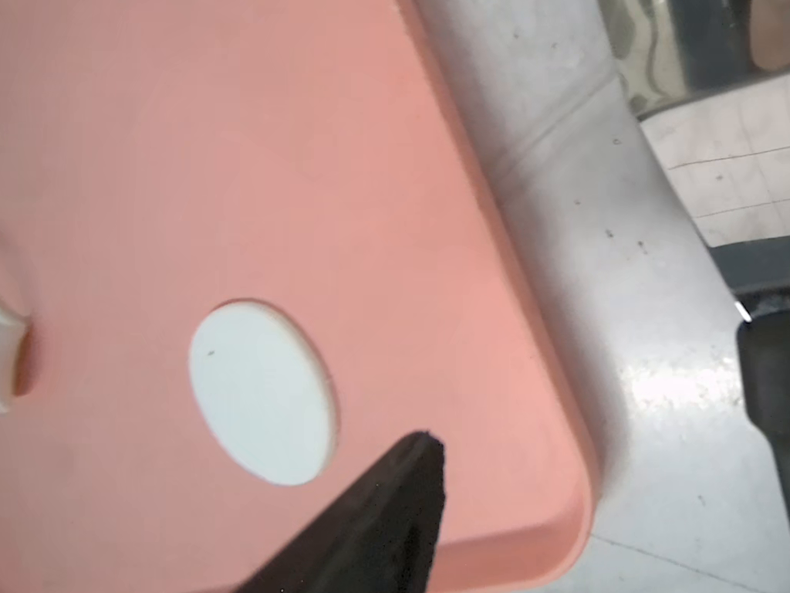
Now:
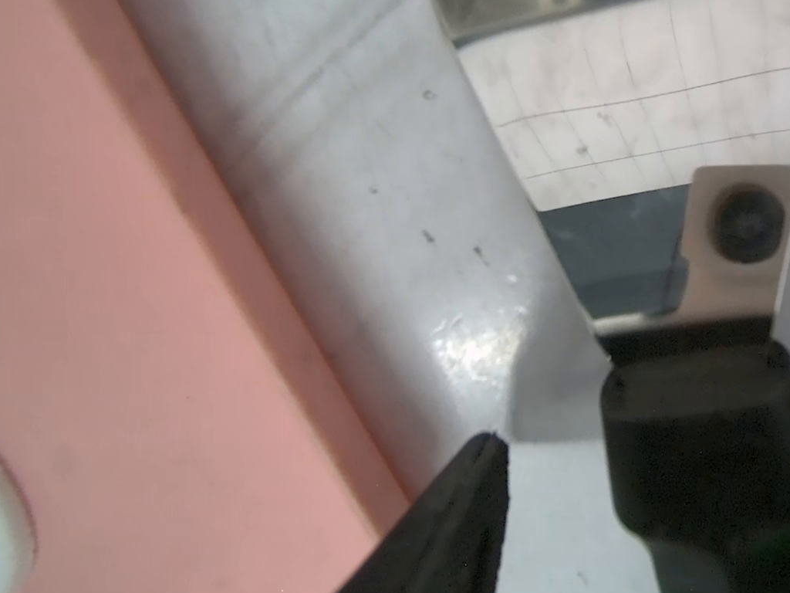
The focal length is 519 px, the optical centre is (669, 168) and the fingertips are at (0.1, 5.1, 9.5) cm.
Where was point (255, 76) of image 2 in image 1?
[514, 130]
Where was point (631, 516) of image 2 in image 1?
[756, 413]
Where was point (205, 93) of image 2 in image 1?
[484, 140]
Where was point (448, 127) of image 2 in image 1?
[627, 162]
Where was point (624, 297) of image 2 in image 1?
[747, 273]
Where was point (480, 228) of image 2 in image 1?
[643, 229]
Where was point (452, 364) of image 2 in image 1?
[620, 319]
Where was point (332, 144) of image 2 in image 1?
[553, 173]
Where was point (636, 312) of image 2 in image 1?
[756, 283]
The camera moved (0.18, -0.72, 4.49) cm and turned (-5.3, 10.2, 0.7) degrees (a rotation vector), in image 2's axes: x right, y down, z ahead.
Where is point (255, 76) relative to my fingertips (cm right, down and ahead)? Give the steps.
Match in image 1: (514, 130)
Lens distortion: small
Without the rotation = (514, 130) rotated by (5.3, -10.2, -0.7) degrees = (403, 79)
Disparity in x = 403 − 255 = 148 px
Pixels from centre = 403 − 669 = -266 px
Depth = (focal length × move right − pixels from centre × move ahead) ÷ disparity = (519 × 0.18 − (-266) × 4.49) ÷ 148 = (93.42 − (-1194.34)) ÷ 148 = 1287.76 ÷ 148 = 8.7 cm
Right of the camera = (x − centre x) × depth ÷ focal length = (255 − 669) × 8.7 ÷ 519 = -6.9 cm
Down from the camera = (y − centre y) × depth ÷ focal length = (76 − 168) × 8.7 ÷ 519 = -1.5 cm
Offset = (right, down, depth) − fingertips = (-6.9, -1.5, 8.7) − (0.1, 5.1, 9.5) = (-7.0, -6.6, -0.8) cm
Would the fingertips close on that exact spot? no
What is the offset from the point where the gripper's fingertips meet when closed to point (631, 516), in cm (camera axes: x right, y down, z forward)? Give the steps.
Match in image 1: (756, 413)
Lens distortion: small
Without the rotation = (756, 413) rotated by (5.3, -10.2, -0.7) degrees = (664, 353)
Disparity in y = 353 − 516 = -163 px
Pixels from centre = 353 − 168 = 185 px
Depth = (focal length × move down − pixels from centre × move ahead) ÷ disparity = (519 × (-0.72) − 185 × 4.49) ÷ (-163) = (-373.68 − 830.65) ÷ (-163) = -1204.33 ÷ (-163) = 7.4 cm
Right of the camera ≈ -0.5 cm
Down from the camera ≈ 4.6 cm
Offset = (right, down, depth) − fingertips = (-0.5, 4.6, 7.4) − (0.1, 5.1, 9.5) = (-0.6, -0.5, -2.1) cm
Would the fingertips close on that exact spot? maybe
